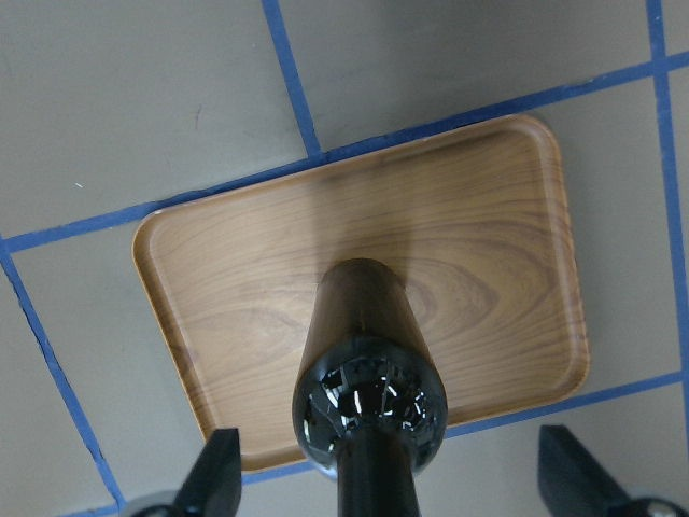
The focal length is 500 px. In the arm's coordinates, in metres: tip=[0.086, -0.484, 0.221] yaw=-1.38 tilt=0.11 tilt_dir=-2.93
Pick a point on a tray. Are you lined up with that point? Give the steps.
Tray: pixel (460, 209)
Going straight down, the gripper lands at: (377, 370)
Gap right in the picture ≈ 0.069 m
Gap up in the picture ≈ 0.047 m
Picture right, in the arm's axes = (cos(yaw), sin(yaw)) = (cos(-1.38), sin(-1.38)) = (0.190, -0.982)
Picture up, in the arm's axes = (-sin(yaw), cos(yaw)) = (0.982, 0.190)
Move = gap right × picture right + gap up × picture up = 0.069 × (0.190, -0.982) + 0.047 × (0.982, 0.190) = (0.059, -0.059) m
Goal = tip + move = (0.086, -0.484) + (0.059, -0.059) = (0.145, -0.543) m
Length of the move = √(0.059² + (-0.059)²) = 0.083 m
Lined up (within 0.02 m)? 0.083 ≥ 0.02, so no
